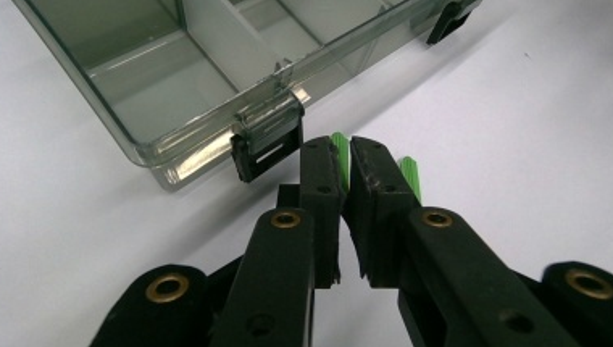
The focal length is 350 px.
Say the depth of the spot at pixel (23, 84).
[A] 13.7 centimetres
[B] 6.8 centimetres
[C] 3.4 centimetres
[A]

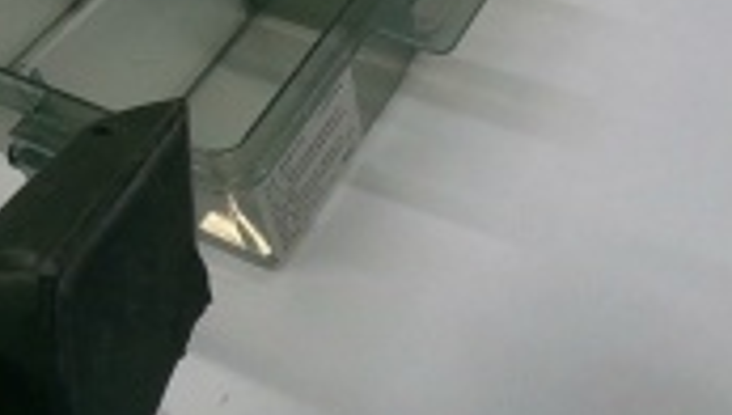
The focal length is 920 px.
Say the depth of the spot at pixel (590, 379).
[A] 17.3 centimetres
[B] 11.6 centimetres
[A]

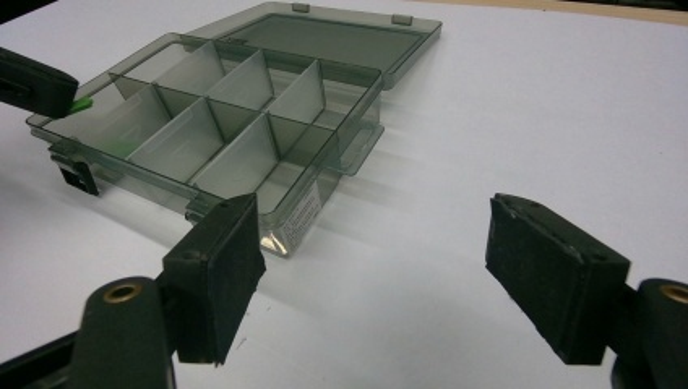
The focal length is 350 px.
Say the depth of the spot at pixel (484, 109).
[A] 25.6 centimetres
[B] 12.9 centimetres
[A]

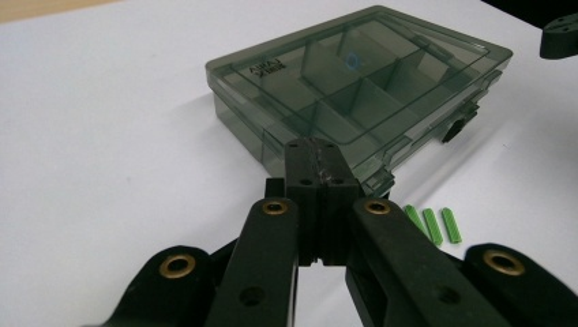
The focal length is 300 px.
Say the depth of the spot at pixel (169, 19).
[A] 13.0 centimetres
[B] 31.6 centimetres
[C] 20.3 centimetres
[B]

